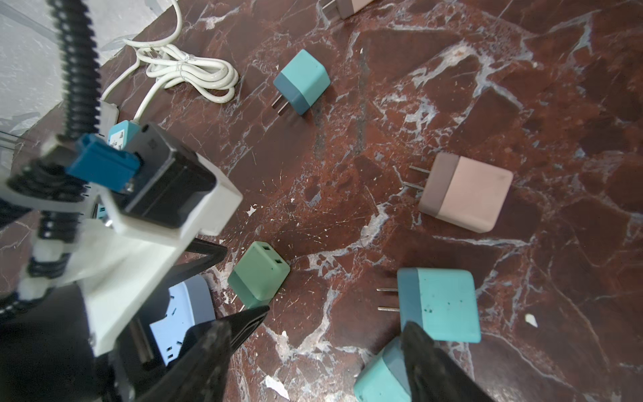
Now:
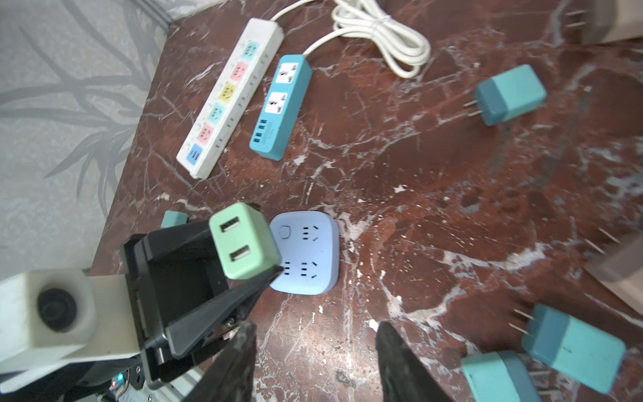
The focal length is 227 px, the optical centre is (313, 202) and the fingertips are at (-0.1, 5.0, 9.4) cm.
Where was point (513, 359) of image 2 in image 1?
[392, 350]
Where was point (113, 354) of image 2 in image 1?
out of view
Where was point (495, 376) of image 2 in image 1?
[381, 383]
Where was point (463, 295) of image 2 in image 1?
[338, 296]
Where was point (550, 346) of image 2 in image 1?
[413, 315]
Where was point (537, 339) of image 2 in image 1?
[401, 313]
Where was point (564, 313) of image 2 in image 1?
[412, 269]
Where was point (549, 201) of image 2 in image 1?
[371, 160]
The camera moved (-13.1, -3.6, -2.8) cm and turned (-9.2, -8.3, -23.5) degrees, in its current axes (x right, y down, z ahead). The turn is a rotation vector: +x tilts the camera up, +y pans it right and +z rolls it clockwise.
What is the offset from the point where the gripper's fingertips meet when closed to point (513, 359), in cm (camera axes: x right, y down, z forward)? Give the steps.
In image 1: (392, 350)
Lens distortion: small
Corrected for the turn = (392, 350) rotated by (9.2, 8.3, 23.5) degrees = (364, 332)
Shift in x = 364 - 513 = -149 px
Pixels from centre = 364 - 313 = 51 px
Depth = (focal length × move right - pixels from centre × move ahead) / shift = (227 × (-13.1) - 51 × (-2.8)) / (-149) = (-2973.7 - (-142.8)) / (-149) = -2830.9 / (-149) = 19.0 cm
Right of the camera ≈ 16.9 cm
Down from the camera ≈ 12.3 cm
Offset = (right, down, depth) - fingertips = (16.9, 12.3, 19.0) - (-0.1, 5.0, 9.4) = (17.0, 7.3, 9.6) cm
Between the fingers? no
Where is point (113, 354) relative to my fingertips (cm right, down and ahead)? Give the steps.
In image 1: out of view, so can't triangulate
Depth by eye ≈ 13.5 cm
Right of the camera ≈ -11.9 cm
Down from the camera ≈ 8.5 cm
Offset = (right, down, depth) - fingertips = (-11.9, 8.5, 13.5) - (-0.1, 5.0, 9.4) = (-11.8, 3.5, 4.1) cm
Between the fingers? no
